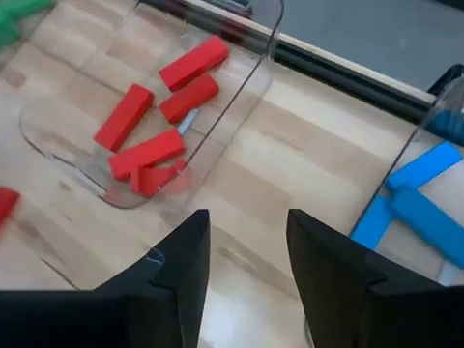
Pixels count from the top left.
Q: Using top-left origin pixel coordinates, which of the red rectangular block at (200,91) or the blue rectangular block at (443,156) has the minimum vertical coordinate?
A: The red rectangular block.
Q: Compared with the red rectangular block at (200,91), does the blue rectangular block at (443,156) have more room between it and the photo's top edge?
A: Yes.
Q: Trading the positions of the red rectangular block at (200,91) and the blue rectangular block at (443,156), which of them, the blue rectangular block at (443,156) or the red rectangular block at (200,91), moves to the right?
A: The red rectangular block.
Q: If the blue rectangular block at (443,156) were knocked directly away from the red rectangular block at (200,91), would it slide toward the right or left edge of the picture?
A: Right.
